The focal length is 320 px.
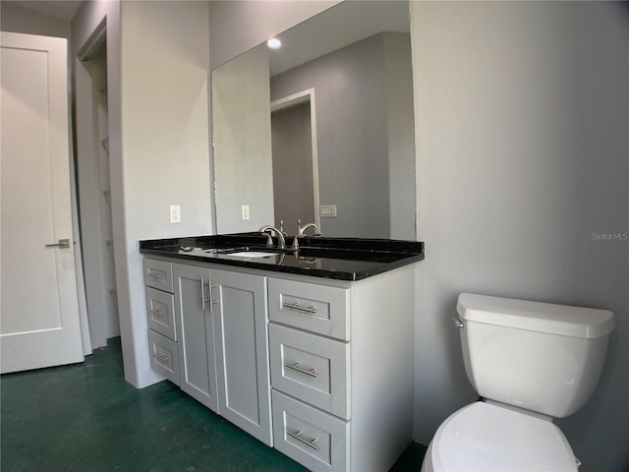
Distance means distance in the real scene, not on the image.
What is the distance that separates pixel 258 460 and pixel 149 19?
2479mm

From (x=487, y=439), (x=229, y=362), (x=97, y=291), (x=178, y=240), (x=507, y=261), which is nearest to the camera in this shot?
(x=487, y=439)

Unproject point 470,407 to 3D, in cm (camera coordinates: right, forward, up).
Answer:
(50, 103, -55)

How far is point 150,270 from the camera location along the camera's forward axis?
6.40 ft

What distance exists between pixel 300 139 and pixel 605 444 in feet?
6.09

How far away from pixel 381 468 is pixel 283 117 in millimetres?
1831

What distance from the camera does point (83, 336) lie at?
2.51 meters

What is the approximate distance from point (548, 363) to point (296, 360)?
83 cm

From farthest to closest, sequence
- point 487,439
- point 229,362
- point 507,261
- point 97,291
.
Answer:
point 97,291
point 229,362
point 507,261
point 487,439

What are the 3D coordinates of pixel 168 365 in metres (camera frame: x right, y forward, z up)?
(-0.86, 1.90, -0.76)

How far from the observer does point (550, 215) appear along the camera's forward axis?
113 centimetres

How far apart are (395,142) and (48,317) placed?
104 inches

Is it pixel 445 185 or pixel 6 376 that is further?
pixel 6 376

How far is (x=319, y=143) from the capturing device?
181cm

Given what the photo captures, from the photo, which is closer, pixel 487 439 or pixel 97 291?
pixel 487 439

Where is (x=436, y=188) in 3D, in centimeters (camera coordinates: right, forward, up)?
(52, 136, 20)

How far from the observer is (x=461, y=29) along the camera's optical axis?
1253 millimetres

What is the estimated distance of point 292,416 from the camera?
49.7 inches

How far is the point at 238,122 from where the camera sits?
223cm

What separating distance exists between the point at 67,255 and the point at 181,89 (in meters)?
1.45

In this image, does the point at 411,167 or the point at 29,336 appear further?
the point at 29,336

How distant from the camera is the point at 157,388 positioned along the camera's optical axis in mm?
2020

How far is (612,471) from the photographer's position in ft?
3.53
